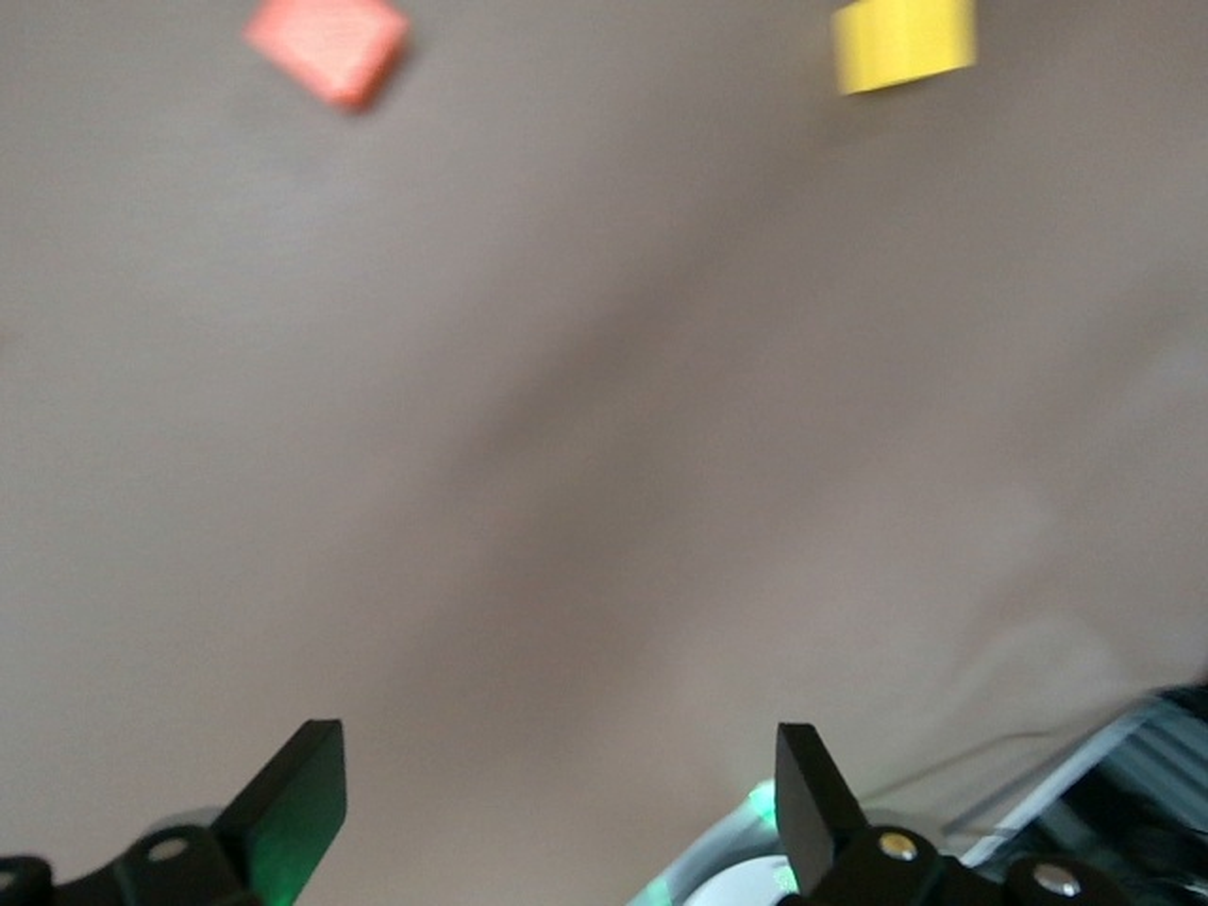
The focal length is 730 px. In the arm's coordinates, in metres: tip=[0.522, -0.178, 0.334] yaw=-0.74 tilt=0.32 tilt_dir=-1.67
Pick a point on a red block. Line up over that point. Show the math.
Red block: pixel (336, 46)
Spot straight below the gripper: (488, 387)
Offset right in the picture ~ -0.063 m
Offset up in the picture ~ 0.189 m
Picture right, in the arm's axes = (cos(yaw), sin(yaw)) = (cos(-0.74), sin(-0.74)) = (0.738, -0.674)
Picture up, in the arm's axes = (-sin(yaw), cos(yaw)) = (0.674, 0.738)
Move = offset right * picture right + offset up * picture up = -0.063 * (0.738, -0.674) + 0.189 * (0.674, 0.738) = (0.081, 0.182) m
New position = tip + move = (0.522, -0.178) + (0.081, 0.182) = (0.603, 0.004) m
Distance to move = sqrt(0.081**2 + 0.182**2) = 0.199 m
Lined up before moving (within 0.02 m)? 0.199 >= 0.02, so no
